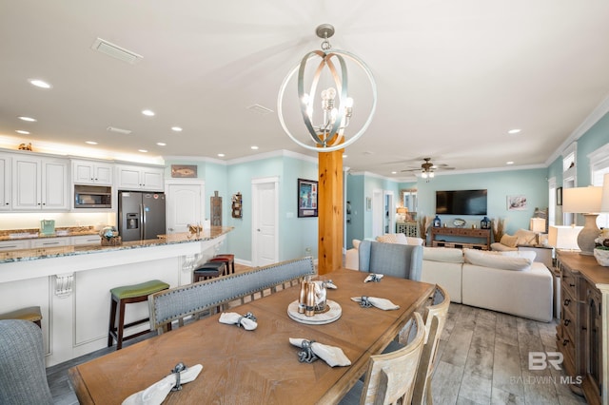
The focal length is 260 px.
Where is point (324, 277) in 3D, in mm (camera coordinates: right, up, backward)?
(161, -615, -2158)

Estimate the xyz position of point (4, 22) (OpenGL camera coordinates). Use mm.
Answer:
(-1813, 1089, -1583)

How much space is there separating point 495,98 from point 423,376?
2890mm

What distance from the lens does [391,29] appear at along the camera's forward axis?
1682 mm

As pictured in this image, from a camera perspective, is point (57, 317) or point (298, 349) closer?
point (298, 349)

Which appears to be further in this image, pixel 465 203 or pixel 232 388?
pixel 465 203

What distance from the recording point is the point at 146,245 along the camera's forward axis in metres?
2.47

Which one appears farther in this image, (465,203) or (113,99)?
(465,203)

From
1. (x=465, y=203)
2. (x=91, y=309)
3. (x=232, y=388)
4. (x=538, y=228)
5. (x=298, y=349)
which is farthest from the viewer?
(x=465, y=203)

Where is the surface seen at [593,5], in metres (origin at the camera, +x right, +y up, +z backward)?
(1.60, 1.09, -1.45)

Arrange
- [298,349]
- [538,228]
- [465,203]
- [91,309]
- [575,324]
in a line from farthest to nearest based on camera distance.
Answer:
[465,203] → [538,228] → [91,309] → [575,324] → [298,349]

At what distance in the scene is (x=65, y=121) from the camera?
3432mm

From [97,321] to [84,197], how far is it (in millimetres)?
3481

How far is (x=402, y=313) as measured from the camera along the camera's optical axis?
4.77ft

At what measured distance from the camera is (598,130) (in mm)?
3123

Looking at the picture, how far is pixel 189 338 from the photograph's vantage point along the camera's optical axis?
1.15 meters

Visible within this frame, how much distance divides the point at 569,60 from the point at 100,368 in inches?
134

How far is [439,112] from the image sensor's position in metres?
3.17

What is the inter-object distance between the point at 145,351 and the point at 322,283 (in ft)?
2.78

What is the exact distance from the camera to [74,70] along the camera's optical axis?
217cm

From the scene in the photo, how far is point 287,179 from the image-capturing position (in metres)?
5.26

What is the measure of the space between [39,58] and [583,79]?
4463 mm

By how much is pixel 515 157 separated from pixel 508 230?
2403 millimetres
